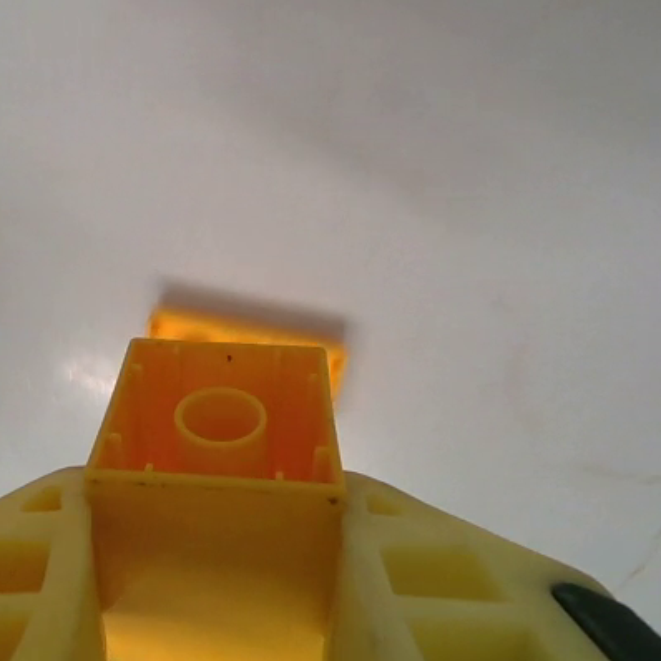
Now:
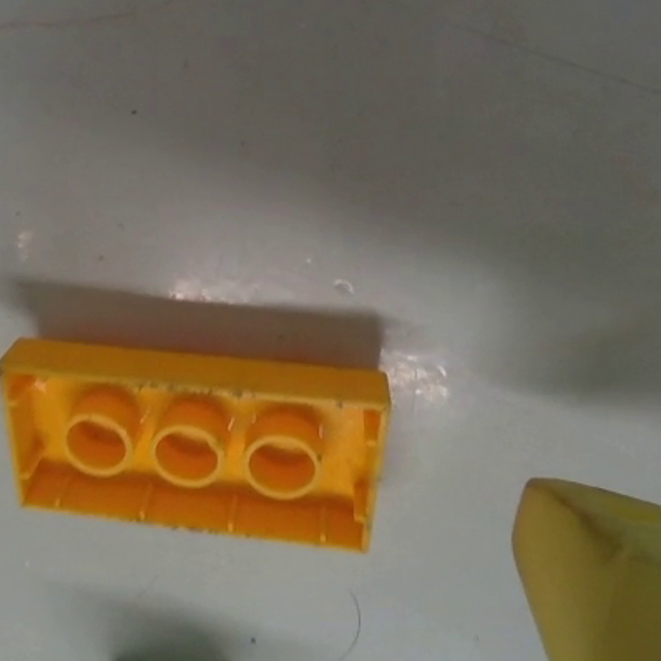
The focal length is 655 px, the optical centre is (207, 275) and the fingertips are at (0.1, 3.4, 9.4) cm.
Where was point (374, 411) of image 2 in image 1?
[338, 360]
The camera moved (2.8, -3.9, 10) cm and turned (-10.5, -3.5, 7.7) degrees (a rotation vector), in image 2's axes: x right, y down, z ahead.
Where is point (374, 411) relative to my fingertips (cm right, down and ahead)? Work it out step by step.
In image 1: (338, 360)
Lens distortion: small
With the camera's turn undone = (338, 360) rotated by (10.5, 3.5, -7.7) degrees = (382, 219)
Shift in y = 219 - 411 = -192 px
Pixels from centre = 219 - 275 = -56 px
Depth = (focal length * move down - pixels from centre * move ahead) / shift = (655 * (-3.9) - (-56) * 10) / (-192) = (-2554.5 - (-560)) / (-192) = -1994.5 / (-192) = 10.4 cm
Right of the camera = (x - centre x) * depth / focal length = (374 - 207) * 10.4 / 655 = 2.7 cm
Down from the camera = (y - centre y) * depth / focal length = (411 - 275) * 10.4 / 655 = 2.2 cm
From the fingertips = (right, down, depth) - fingertips = (2.7, 2.2, 10.4) - (0.1, 3.4, 9.4) = (2.6, -1.2, 1.0) cm
Would the fingertips close on that exact spot? maybe
